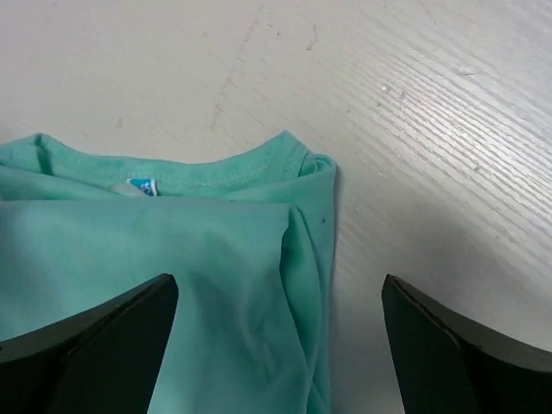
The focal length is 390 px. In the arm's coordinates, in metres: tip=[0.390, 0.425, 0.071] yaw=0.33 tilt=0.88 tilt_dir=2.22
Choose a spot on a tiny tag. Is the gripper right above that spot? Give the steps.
Tiny tag: pixel (147, 184)
Spot straight below the gripper: (299, 276)
Gap right in the image ≈ -0.095 m
Gap up in the image ≈ 0.043 m
Image right, in the arm's axes = (cos(yaw), sin(yaw)) = (cos(0.33), sin(0.33)) = (0.946, 0.324)
Image up, in the arm's axes = (-sin(yaw), cos(yaw)) = (-0.324, 0.946)
Move = gap right × image right + gap up × image up = -0.095 × (0.946, 0.324) + 0.043 × (-0.324, 0.946) = (-0.104, 0.010) m
Goal = tip + move = (0.390, 0.425) + (-0.104, 0.010) = (0.286, 0.435) m
Length of the move = √((-0.104)² + 0.010²) = 0.104 m
Lined up (within 0.02 m)? 0.104 ≥ 0.02, so no
